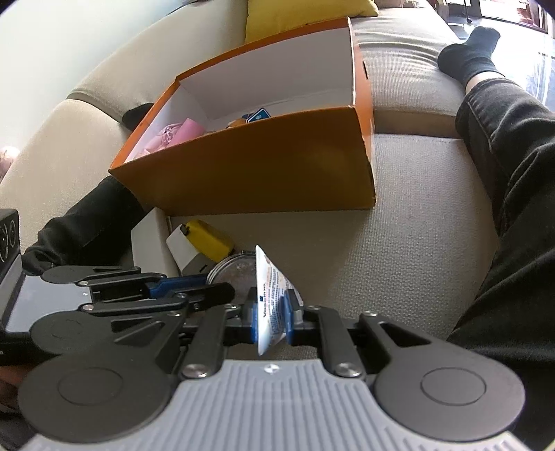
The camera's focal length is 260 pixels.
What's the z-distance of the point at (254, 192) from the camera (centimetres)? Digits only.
25.0
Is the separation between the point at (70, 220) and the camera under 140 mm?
No.
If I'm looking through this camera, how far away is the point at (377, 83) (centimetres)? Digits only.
32.8
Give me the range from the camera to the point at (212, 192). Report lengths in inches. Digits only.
10.5
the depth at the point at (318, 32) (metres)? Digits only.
0.257
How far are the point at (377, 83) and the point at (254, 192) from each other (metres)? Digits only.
0.271
